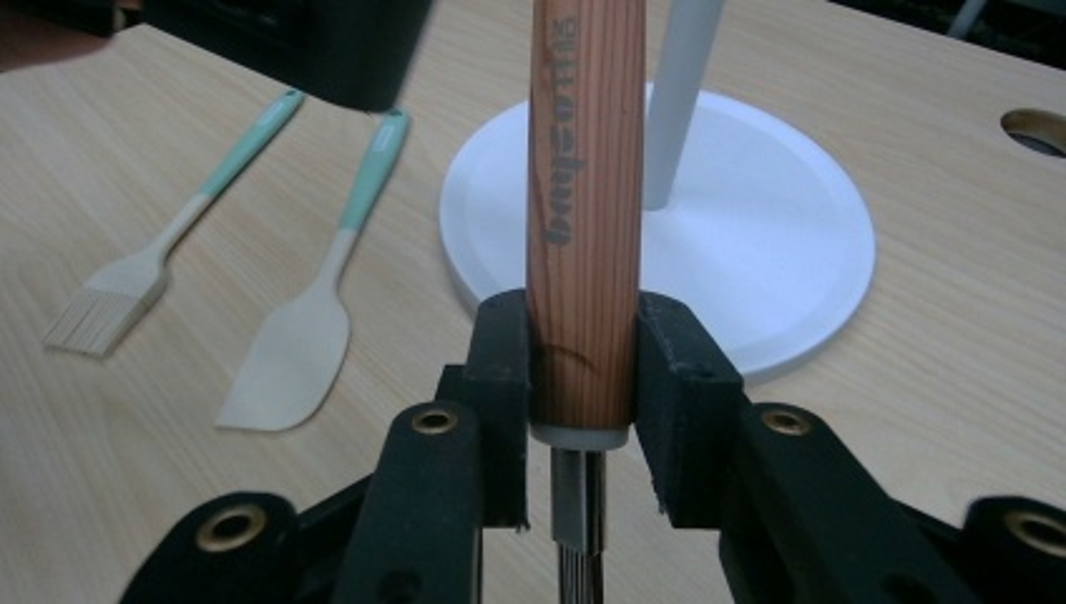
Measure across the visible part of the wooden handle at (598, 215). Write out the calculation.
Actual span: about 1.8 cm
Edge pixels: (529, 215), (639, 215)
Span in pixels = 639 - 529 = 110 px
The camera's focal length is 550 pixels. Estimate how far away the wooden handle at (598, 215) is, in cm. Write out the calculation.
Depth = focal length * actual span / span in pixels = 550 * 1.8 / 110 = 9.0 cm
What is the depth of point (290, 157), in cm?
31.3
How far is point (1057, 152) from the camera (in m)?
0.324
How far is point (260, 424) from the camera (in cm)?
21.1
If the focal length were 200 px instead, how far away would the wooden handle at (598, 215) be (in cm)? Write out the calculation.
Depth = focal length * actual span / span in pixels = 200 * 1.8 / 110 = 3.3 cm
